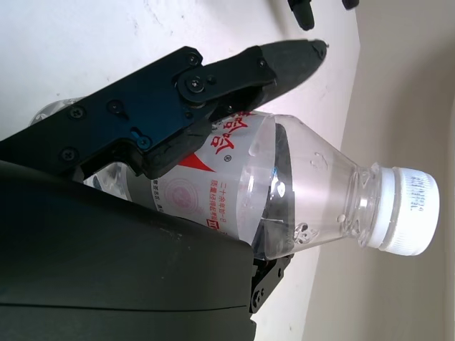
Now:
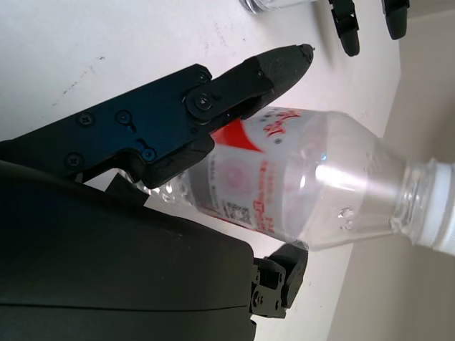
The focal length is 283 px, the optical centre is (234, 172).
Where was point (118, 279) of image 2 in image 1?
on the gripper
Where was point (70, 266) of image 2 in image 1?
on the gripper
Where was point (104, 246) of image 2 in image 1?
on the gripper
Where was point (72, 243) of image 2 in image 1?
on the gripper
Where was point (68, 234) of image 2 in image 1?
on the gripper
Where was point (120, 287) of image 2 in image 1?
on the gripper
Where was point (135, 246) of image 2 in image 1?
on the gripper
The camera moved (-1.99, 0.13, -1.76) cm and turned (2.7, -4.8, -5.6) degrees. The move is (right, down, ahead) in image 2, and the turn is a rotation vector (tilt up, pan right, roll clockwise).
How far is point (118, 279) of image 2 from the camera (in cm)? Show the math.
Match in image 1: it moves with the camera, so can't triangulate
Depth ≈ 5.7 cm
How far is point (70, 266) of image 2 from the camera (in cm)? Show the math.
Match in image 1: it moves with the camera, so can't triangulate
Depth ≈ 5.0 cm
